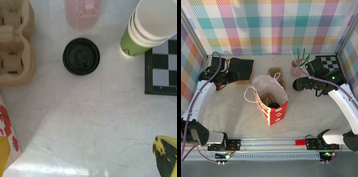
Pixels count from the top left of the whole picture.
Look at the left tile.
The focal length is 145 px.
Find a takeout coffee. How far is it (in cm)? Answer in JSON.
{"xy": [81, 56], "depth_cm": 36.6}
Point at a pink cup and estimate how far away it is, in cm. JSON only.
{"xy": [82, 13], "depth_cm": 33.0}
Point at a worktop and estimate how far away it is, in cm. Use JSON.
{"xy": [109, 121], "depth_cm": 37.4}
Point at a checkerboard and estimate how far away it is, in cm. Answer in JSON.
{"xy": [173, 70], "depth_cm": 35.4}
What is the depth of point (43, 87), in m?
0.382
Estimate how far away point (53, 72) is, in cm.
38.8
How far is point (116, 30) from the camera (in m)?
0.406
